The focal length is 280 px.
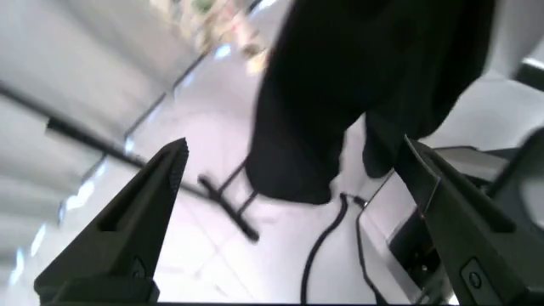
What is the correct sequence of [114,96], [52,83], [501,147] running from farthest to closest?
1. [114,96]
2. [52,83]
3. [501,147]

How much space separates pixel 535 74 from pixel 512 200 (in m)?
0.936

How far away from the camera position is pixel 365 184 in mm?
998

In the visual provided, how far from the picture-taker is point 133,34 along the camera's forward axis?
1.147 m

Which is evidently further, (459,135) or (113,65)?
(113,65)

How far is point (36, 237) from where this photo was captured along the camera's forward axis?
1.310 meters

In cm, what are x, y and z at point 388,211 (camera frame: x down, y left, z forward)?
(14.3, -30.3, 70.4)

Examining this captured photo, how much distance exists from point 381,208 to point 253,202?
1.740 ft

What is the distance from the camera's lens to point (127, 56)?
1190 mm

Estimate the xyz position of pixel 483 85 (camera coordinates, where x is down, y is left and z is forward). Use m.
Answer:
(-0.257, -0.778, 0.989)

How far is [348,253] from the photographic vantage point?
912 mm

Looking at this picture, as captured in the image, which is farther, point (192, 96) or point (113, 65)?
point (192, 96)

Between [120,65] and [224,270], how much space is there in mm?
977

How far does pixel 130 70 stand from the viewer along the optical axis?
1.240 meters

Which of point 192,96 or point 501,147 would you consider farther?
point 192,96

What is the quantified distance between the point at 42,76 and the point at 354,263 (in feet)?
4.337

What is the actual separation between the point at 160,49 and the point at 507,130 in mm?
1415

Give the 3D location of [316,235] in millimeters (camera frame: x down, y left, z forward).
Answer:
(285, -165, 974)

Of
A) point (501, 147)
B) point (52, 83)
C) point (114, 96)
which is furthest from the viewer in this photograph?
point (114, 96)

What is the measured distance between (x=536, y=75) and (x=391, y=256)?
30.88 inches

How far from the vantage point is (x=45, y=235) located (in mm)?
1337

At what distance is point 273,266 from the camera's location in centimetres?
97.8

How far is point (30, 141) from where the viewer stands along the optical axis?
1.125 metres
